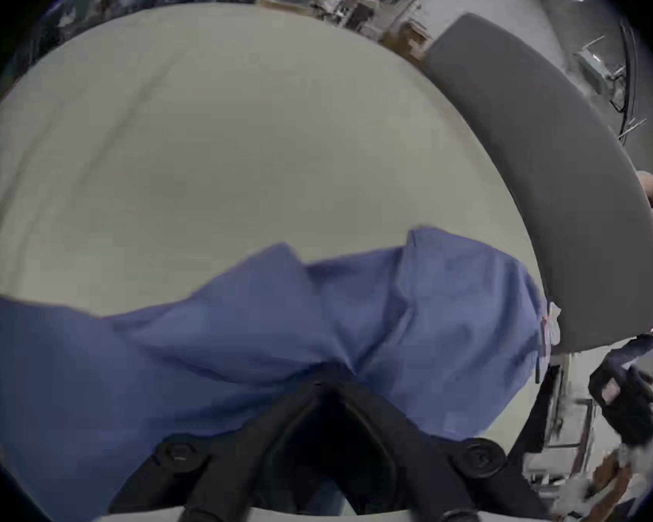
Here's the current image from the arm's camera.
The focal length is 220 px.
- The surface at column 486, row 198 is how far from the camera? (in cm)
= 32.8
